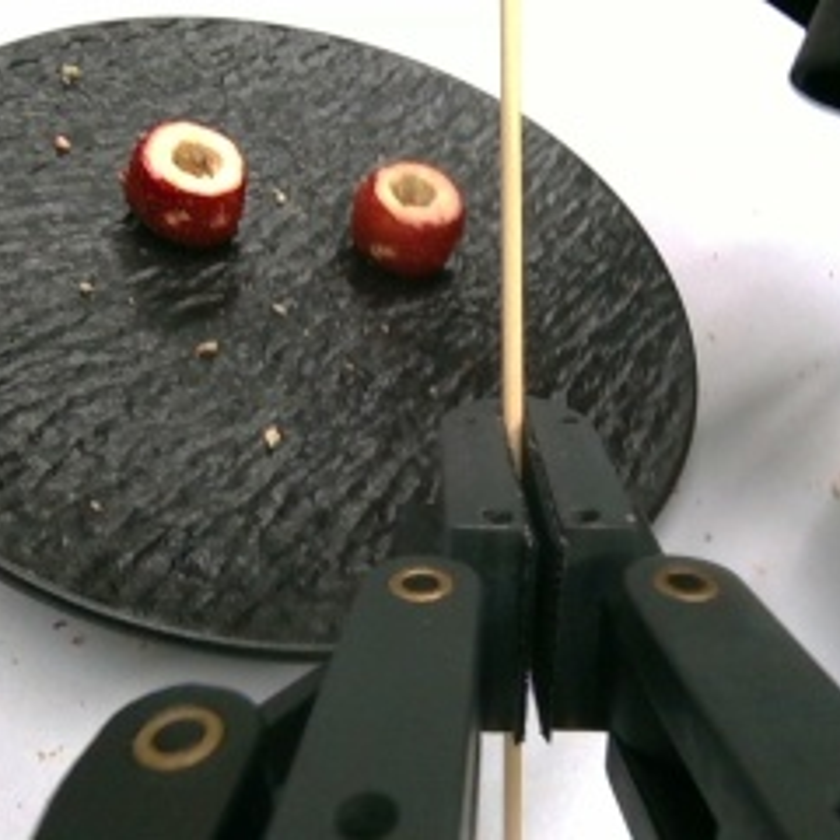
Horizontal move in the image needed to bring the round black plate seen at (12,320) to the red cored fruit slice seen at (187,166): right.
Sliding the round black plate seen at (12,320) over to the red cored fruit slice would move it in the image in this vertical direction: up.
